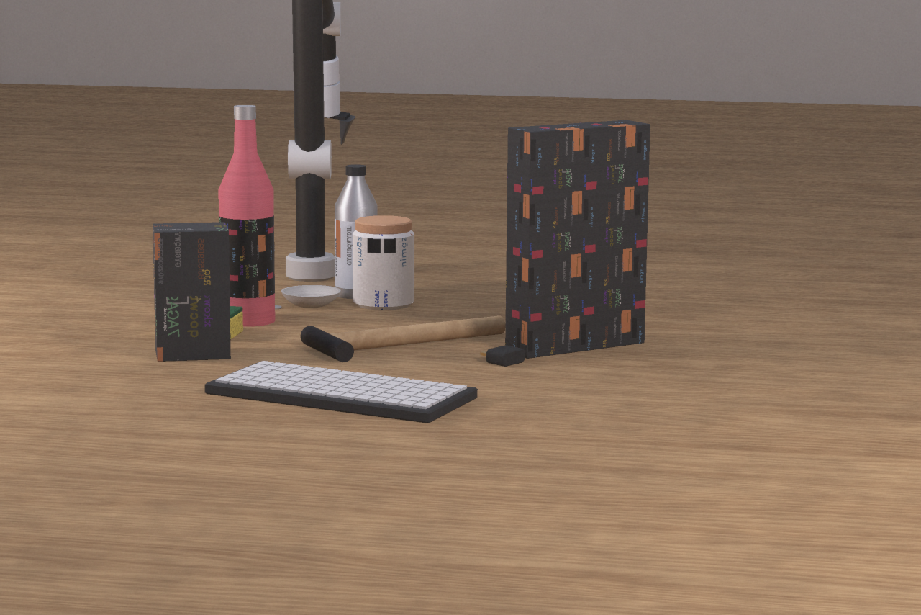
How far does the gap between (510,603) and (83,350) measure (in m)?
1.087

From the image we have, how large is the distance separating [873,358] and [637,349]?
1.011 feet

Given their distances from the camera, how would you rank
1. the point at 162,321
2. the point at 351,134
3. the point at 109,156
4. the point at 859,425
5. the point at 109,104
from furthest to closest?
the point at 109,104, the point at 351,134, the point at 109,156, the point at 162,321, the point at 859,425

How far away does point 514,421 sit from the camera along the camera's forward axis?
92.05 inches

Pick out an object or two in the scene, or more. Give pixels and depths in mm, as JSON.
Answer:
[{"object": "jar", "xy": [383, 263], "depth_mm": 2917}, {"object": "box", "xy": [576, 236], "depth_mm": 2651}]

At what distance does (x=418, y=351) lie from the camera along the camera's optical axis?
2.684m

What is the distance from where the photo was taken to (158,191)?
13.207 feet

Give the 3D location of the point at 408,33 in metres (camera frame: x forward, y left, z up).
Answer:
(5.879, 0.150, 0.789)

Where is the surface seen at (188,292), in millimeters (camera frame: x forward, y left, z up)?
(2602, 347, 20)

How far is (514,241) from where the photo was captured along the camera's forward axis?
8.667 feet

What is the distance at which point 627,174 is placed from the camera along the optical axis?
2675mm

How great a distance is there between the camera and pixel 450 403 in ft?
7.777

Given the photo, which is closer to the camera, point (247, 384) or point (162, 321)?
point (247, 384)

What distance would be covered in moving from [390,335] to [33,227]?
3.758ft

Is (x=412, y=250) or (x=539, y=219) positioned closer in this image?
(x=539, y=219)

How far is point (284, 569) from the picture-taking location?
1832mm

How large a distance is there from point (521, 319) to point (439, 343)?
14.0 cm

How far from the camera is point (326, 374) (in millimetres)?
2484
